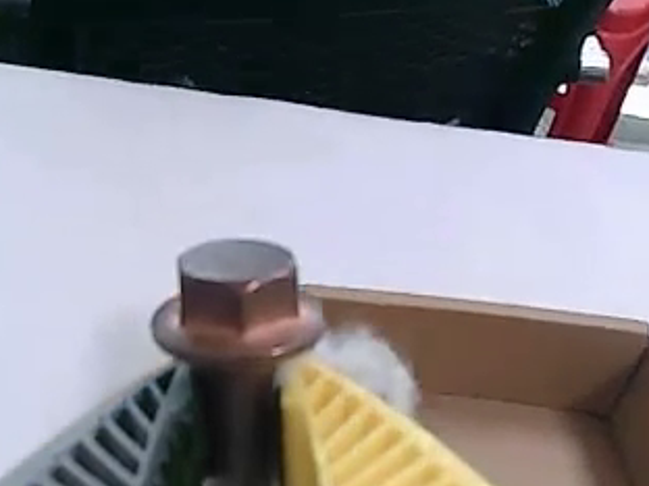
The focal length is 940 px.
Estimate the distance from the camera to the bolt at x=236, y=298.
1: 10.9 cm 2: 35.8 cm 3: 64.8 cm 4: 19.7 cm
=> 1
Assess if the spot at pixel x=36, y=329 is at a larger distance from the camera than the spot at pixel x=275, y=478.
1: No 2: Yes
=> 2
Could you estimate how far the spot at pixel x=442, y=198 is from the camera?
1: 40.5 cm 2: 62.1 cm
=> 1
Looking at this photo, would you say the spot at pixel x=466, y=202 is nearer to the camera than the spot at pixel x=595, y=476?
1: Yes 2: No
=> 2
